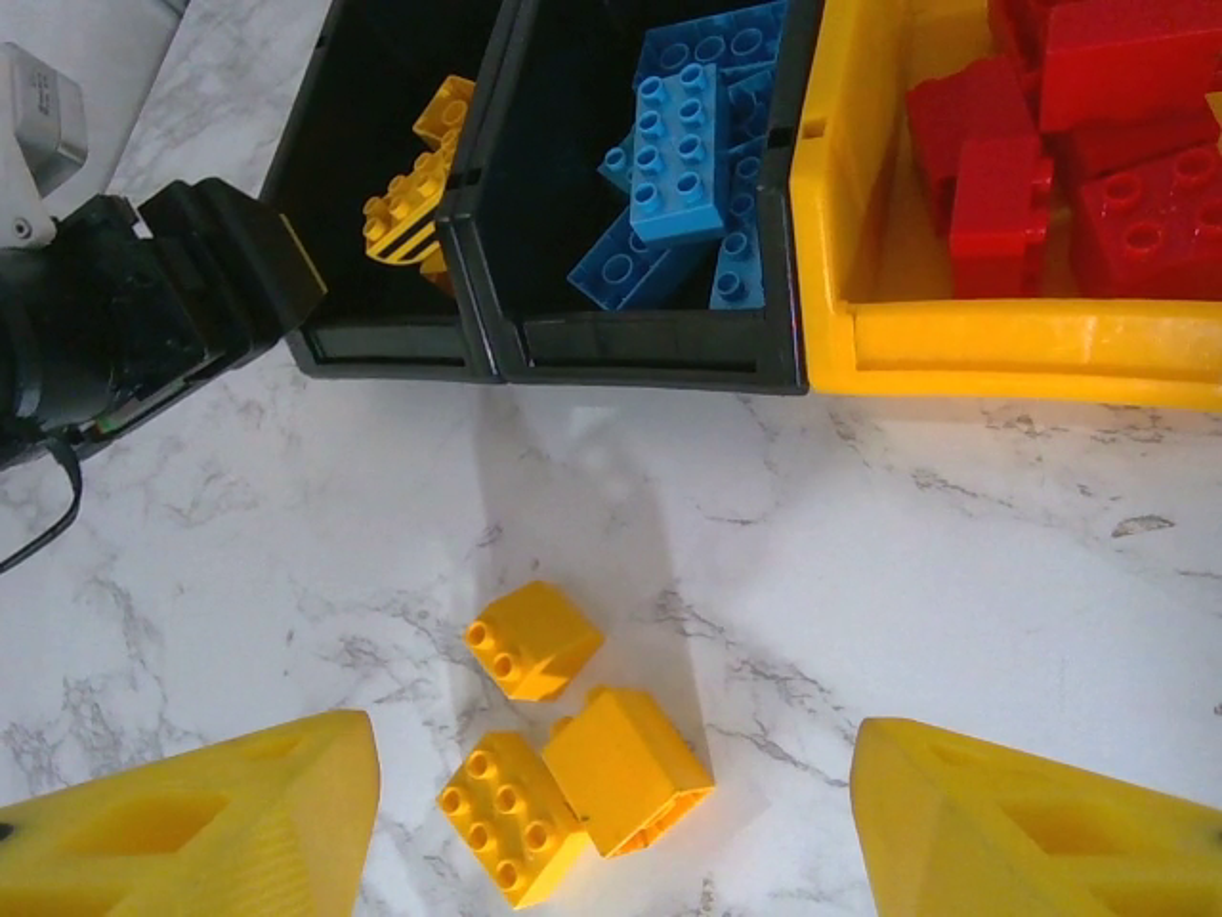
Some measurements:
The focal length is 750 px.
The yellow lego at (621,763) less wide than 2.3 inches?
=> Yes.
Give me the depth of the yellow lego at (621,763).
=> 8.9 inches, roughly.
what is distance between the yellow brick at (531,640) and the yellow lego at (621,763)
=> Just about 2.1 inches.
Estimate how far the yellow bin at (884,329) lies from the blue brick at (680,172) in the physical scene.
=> My estimate is 3.8 inches.
